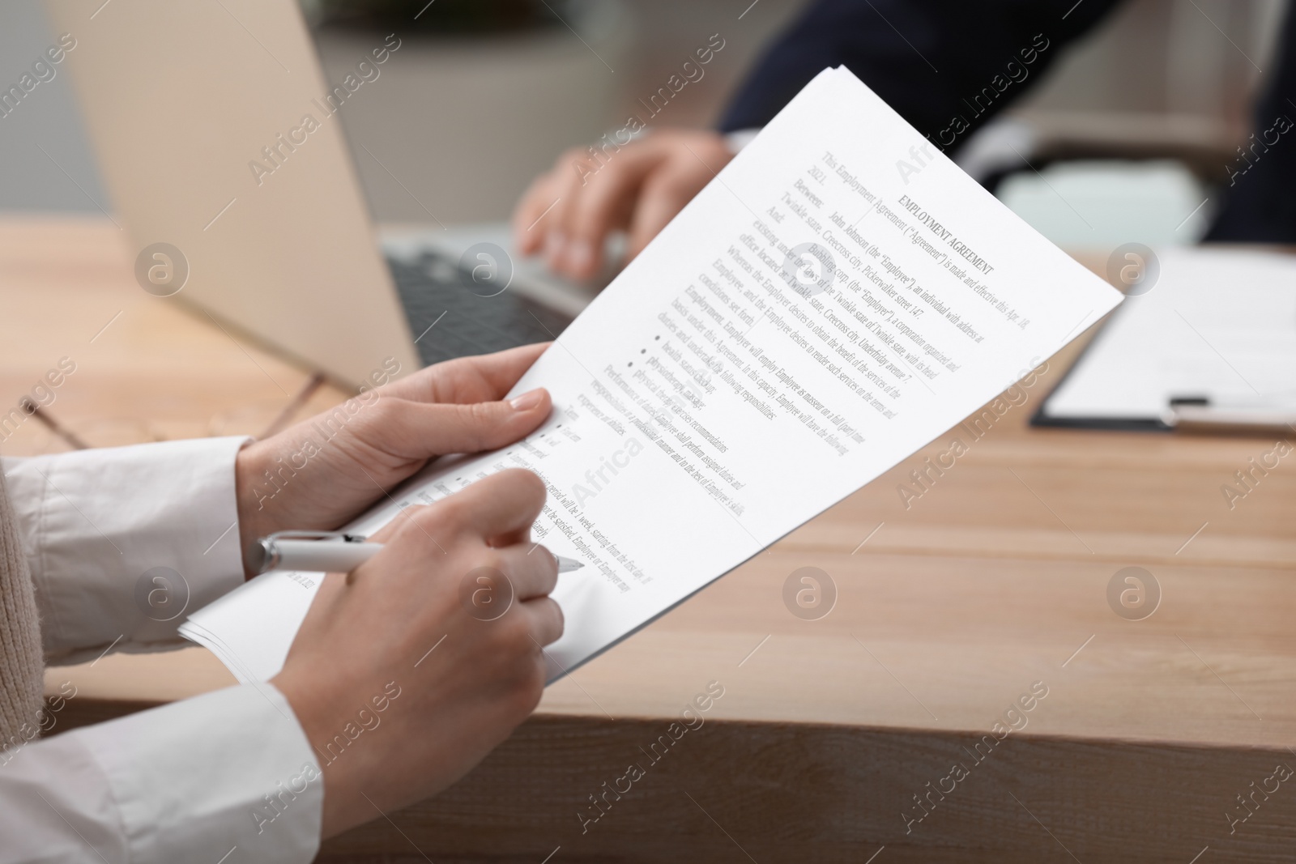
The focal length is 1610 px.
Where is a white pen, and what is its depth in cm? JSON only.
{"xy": [326, 552], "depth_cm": 53.0}
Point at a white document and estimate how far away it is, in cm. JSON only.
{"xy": [752, 373], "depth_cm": 56.8}
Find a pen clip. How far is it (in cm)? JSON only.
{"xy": [315, 537], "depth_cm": 54.7}
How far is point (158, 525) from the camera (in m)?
0.627
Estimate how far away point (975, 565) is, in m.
0.664
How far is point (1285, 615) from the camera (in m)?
0.627
